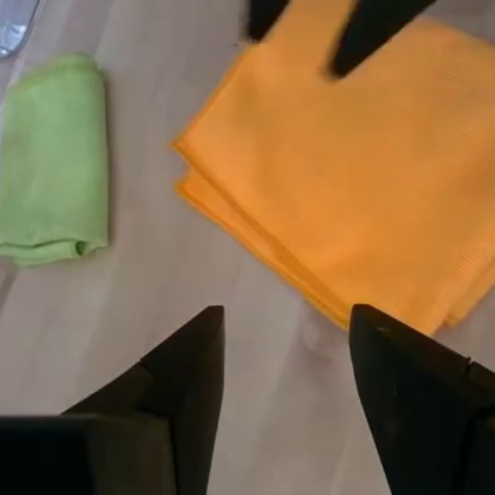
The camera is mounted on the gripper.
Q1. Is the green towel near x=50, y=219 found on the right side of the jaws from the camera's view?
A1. No

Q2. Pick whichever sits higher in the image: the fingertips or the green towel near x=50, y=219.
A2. The green towel near x=50, y=219

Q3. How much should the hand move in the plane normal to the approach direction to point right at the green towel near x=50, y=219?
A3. Left by 15.2 cm / down by 3.4 cm

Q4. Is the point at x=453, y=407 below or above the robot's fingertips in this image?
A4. Below

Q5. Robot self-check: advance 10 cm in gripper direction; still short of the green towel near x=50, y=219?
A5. Yes

